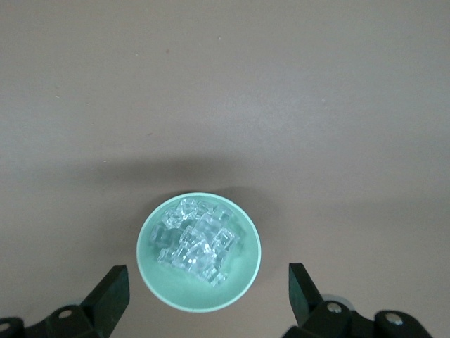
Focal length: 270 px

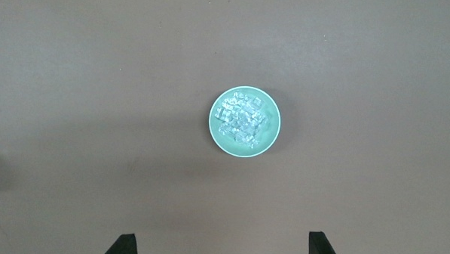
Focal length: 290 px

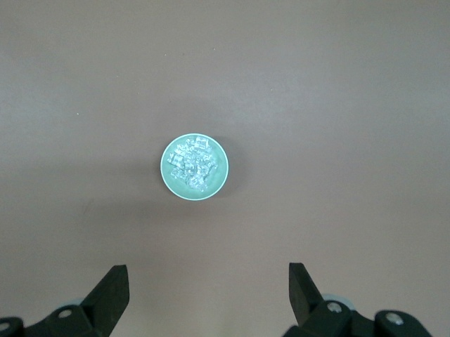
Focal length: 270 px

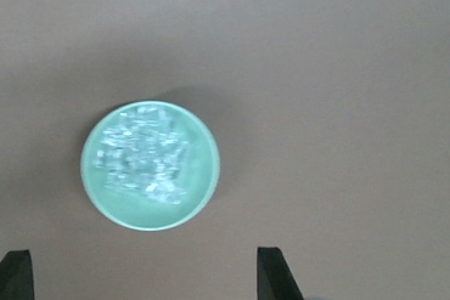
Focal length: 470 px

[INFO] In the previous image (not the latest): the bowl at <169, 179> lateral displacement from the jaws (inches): 4.1 to the left
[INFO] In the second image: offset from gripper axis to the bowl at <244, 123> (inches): 0.8 to the right, then 1.1 up
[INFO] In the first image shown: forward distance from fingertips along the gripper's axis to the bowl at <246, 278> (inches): 5.3
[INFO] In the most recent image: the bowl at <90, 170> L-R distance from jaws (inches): 2.8 to the left
